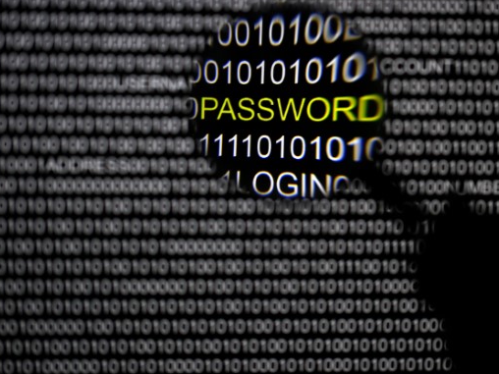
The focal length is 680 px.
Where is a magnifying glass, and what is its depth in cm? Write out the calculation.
Location: (288, 103)
Edge pixels: (239, 17), (339, 193)
Size in pixels = √((339 − 239)² + (193 − 17)²) = 202 px
Actual size ≈ 4.8 cm
Distance from the camera = focal length × actual size / size in pixels = 680 × 4.8 / 202 = 16.2 cm
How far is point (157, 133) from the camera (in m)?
0.162
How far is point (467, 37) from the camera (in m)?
0.164
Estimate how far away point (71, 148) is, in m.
0.161
